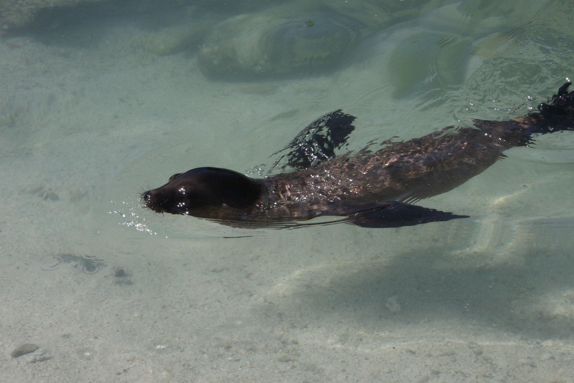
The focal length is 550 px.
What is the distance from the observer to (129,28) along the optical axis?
33.2 feet

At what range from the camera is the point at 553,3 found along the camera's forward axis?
805 centimetres

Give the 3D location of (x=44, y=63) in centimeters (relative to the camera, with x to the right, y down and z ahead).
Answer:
(-412, -218, 944)

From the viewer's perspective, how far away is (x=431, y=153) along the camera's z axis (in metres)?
5.53

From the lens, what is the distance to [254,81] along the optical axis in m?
8.75

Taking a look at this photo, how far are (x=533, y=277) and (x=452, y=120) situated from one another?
2379 millimetres

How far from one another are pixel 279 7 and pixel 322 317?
6.41 meters

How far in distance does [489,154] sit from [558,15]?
3475 millimetres

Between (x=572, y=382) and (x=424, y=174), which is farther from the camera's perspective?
(x=424, y=174)

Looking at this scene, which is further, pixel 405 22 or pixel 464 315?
pixel 405 22

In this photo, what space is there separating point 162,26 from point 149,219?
205 inches

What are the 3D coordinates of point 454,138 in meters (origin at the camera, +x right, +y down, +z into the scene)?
(1.79, -0.57, 5.78)

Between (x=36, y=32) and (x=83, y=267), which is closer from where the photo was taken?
(x=83, y=267)

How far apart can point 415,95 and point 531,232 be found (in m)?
2.60

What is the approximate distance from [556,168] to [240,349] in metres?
4.27

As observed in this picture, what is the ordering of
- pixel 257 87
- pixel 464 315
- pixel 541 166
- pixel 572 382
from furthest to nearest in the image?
pixel 257 87, pixel 541 166, pixel 464 315, pixel 572 382

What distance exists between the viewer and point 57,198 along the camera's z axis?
6.62 meters

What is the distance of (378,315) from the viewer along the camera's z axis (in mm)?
4941

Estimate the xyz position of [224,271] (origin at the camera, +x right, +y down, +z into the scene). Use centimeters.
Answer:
(-62, 80, 550)

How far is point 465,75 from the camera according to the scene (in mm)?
7547

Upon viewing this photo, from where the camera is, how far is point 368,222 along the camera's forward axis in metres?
5.18

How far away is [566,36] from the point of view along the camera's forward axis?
7581mm

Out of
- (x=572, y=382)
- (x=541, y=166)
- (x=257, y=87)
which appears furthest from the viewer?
(x=257, y=87)
